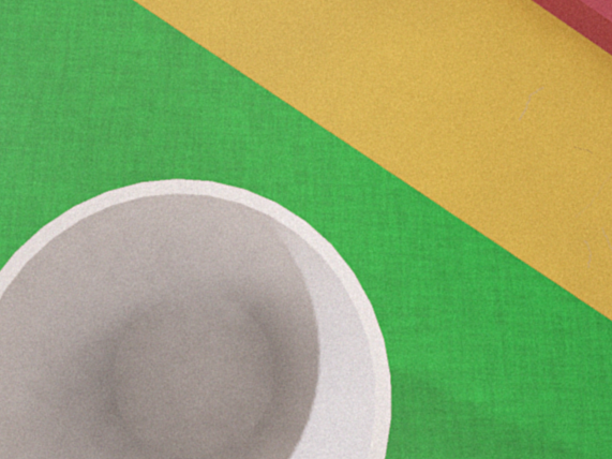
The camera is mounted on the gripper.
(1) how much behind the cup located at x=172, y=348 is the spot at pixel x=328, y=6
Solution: approximately 4.4 cm
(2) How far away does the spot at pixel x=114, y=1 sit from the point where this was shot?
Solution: approximately 19.4 cm
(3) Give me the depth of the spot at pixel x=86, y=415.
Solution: approximately 13.4 cm
